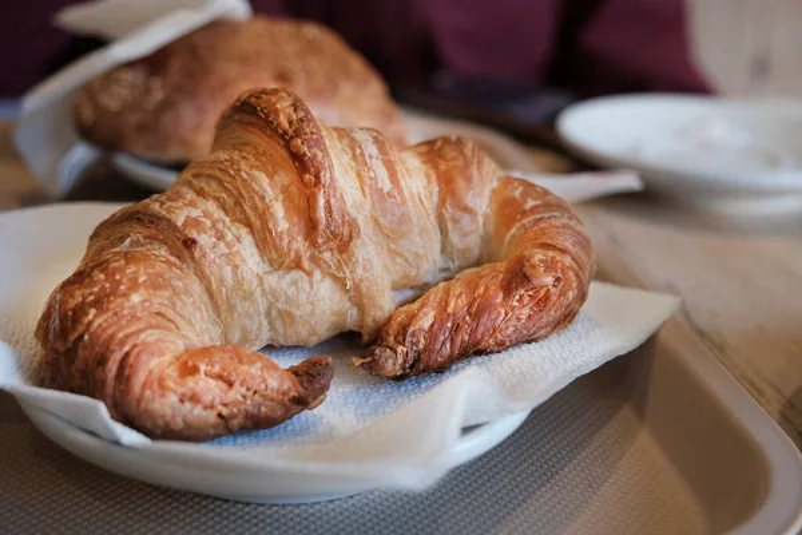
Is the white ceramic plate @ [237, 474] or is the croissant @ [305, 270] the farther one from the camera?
From the camera's viewpoint, the farther of the white ceramic plate @ [237, 474] and the croissant @ [305, 270] is the croissant.
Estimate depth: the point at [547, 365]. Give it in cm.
Along the camera's viewing axis, the point at [547, 365] is 35.0 cm out.
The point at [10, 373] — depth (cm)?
The depth of the point at [10, 373] is 32.6 cm.
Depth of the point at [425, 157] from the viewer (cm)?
The point at [425, 157] has a depth from the camera of 39.0 cm.
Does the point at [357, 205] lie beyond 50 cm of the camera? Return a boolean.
false
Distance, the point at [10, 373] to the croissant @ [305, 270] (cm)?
Taking depth into account, the point at [10, 373] and the croissant @ [305, 270] are 8.1 cm apart.
